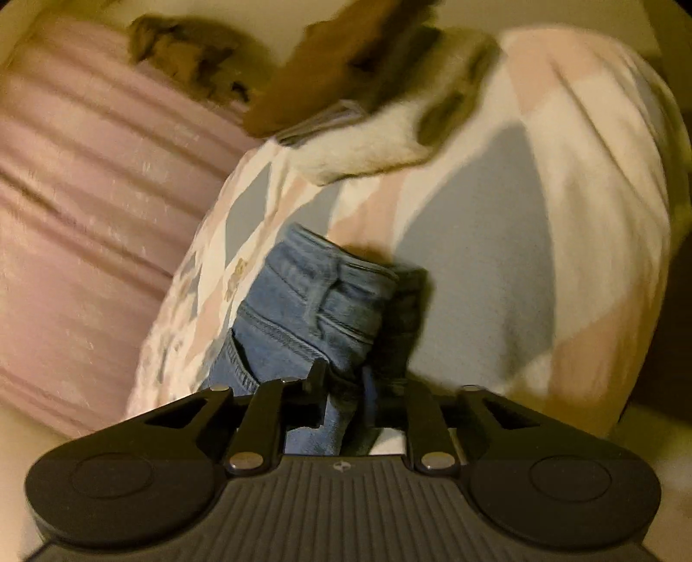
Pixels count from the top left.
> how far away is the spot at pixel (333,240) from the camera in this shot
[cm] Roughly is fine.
32 centimetres.
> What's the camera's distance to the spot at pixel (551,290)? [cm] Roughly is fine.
Looks like 12 centimetres.
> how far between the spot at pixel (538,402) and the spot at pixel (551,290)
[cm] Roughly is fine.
About 5 centimetres.
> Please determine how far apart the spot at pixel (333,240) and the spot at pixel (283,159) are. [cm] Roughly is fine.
Around 35 centimetres.
